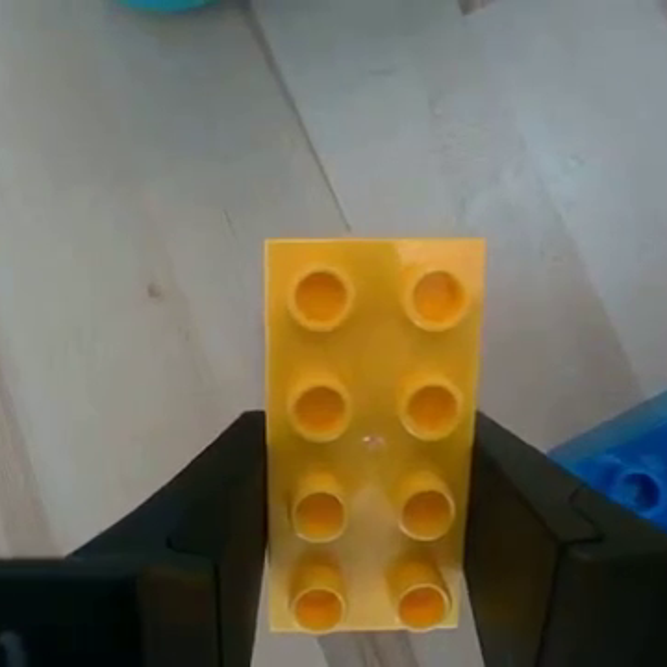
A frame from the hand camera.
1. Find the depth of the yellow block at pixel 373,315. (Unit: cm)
Roughly 8.5 cm
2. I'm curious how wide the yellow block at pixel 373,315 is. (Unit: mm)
Roughly 30 mm
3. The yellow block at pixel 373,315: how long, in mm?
Roughly 60 mm
